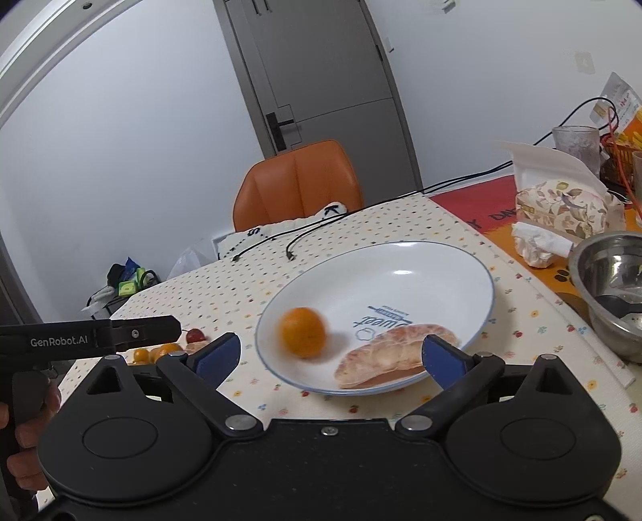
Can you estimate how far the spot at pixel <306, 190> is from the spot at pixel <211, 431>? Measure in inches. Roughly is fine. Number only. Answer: 39
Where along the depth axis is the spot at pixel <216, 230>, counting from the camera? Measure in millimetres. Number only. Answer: 1817
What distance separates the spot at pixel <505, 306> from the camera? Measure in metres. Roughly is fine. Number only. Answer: 0.23
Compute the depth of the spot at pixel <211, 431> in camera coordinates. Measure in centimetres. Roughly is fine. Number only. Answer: 5
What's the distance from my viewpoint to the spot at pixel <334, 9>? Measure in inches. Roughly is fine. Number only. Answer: 53
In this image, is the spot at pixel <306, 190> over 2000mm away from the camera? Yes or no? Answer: No
